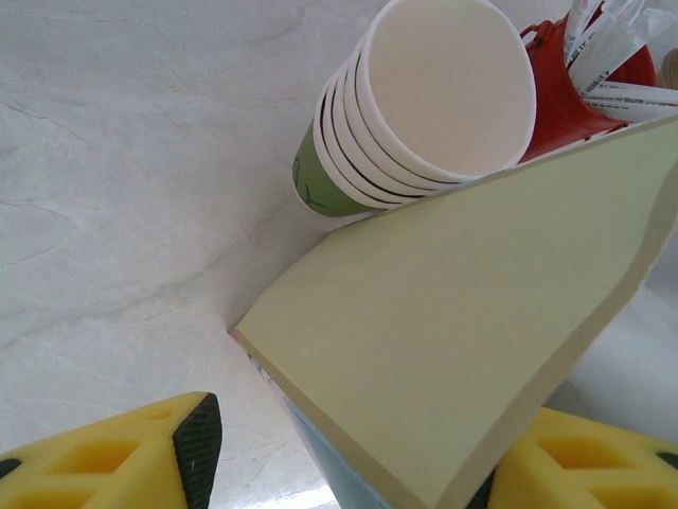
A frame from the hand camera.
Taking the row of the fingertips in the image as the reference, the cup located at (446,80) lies above it.
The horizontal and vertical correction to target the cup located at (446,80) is 6 cm to the right and 6 cm up.
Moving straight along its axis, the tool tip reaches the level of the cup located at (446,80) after 16 cm.
